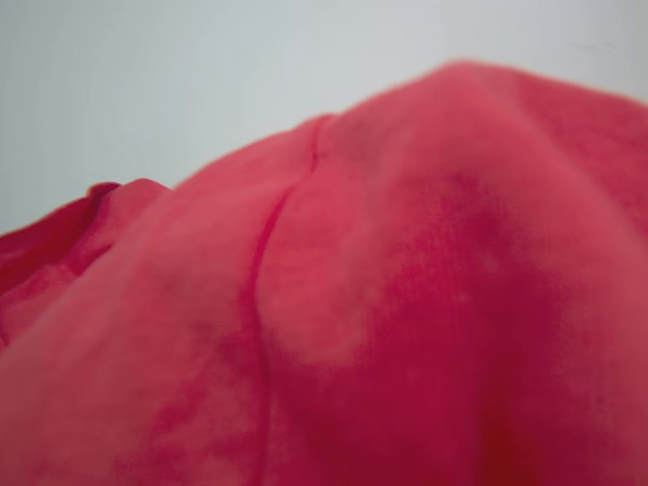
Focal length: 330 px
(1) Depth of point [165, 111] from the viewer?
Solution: 26 inches
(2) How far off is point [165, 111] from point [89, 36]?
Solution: 7 inches
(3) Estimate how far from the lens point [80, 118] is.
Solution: 26 inches
